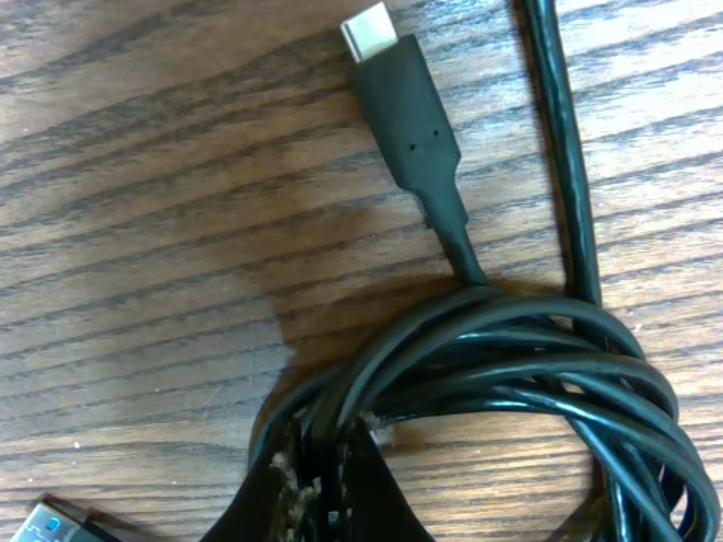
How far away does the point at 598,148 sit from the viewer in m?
0.09

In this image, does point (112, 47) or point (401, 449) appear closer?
point (112, 47)

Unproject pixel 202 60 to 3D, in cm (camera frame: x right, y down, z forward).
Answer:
(-2.7, -3.6, 8.1)

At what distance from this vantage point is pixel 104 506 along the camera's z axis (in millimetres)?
128

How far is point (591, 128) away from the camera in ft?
0.30

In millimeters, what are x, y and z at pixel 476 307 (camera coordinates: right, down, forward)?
(23, 7, 99)

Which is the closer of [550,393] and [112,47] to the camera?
[112,47]

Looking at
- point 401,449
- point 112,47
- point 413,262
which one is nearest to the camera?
point 112,47

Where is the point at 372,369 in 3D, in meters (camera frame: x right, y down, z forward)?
(0.002, 0.019, 0.097)

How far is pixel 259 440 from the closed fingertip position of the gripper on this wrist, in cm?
2.8

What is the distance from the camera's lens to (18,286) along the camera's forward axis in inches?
3.85

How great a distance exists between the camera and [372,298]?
0.10 m

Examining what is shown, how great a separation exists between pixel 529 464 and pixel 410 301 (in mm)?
60

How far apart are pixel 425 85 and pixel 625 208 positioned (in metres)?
0.05

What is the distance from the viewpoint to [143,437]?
11.8cm

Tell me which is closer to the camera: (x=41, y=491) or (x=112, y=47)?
(x=112, y=47)

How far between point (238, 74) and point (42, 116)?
3.6 cm

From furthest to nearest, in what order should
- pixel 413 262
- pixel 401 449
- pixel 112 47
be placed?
pixel 401 449 > pixel 413 262 > pixel 112 47

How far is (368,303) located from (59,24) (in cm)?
7.5

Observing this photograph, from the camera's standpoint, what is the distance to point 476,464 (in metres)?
0.13

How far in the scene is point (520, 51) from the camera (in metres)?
0.08

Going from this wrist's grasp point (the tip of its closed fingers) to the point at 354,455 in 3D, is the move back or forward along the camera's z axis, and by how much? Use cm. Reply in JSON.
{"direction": "back", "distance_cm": 1.9}

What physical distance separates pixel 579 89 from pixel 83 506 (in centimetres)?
15.4

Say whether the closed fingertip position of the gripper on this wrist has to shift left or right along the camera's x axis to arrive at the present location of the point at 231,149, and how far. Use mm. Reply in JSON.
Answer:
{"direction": "left", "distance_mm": 17}

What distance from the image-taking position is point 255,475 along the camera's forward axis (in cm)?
6.9

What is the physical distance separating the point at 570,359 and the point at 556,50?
0.06 m

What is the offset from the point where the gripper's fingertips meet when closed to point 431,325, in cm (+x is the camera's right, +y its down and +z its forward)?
(2.1, -2.3, 0.5)
